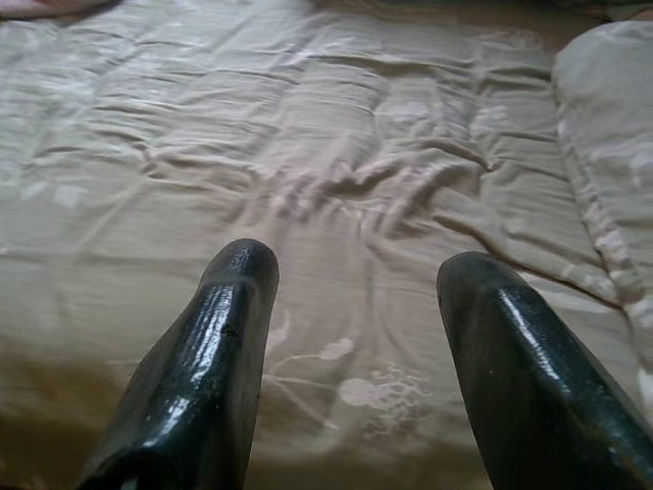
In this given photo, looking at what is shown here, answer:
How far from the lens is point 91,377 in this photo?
33.5cm

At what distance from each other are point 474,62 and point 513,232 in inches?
15.26

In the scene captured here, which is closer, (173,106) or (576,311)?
(576,311)

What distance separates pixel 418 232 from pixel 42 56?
0.673 meters

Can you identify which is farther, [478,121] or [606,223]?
[478,121]

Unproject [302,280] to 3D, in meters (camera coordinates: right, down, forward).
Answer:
(-0.028, 0.032, 0.392)

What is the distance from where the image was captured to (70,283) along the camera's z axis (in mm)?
380

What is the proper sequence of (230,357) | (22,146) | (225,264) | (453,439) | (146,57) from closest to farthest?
(230,357), (225,264), (453,439), (22,146), (146,57)

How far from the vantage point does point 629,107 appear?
441 mm

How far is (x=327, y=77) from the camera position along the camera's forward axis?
25.69 inches

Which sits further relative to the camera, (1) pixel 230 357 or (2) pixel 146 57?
(2) pixel 146 57

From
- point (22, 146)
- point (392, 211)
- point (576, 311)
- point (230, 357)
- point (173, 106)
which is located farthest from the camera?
point (173, 106)

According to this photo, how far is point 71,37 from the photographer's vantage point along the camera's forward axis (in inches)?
28.06

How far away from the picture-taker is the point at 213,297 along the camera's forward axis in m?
0.071

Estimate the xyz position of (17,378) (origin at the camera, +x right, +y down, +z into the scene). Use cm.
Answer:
(-26.2, 11.0, 33.8)

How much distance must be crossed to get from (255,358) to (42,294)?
387 mm

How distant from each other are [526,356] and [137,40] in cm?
84.2

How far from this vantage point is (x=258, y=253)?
3.57 inches

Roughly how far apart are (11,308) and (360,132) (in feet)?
1.436

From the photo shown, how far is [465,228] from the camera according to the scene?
0.448m

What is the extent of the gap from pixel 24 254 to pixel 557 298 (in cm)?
51.8

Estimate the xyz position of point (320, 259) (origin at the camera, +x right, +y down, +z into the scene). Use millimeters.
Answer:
(-11, 13, 410)

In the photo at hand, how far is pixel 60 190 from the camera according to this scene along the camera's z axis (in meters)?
0.458
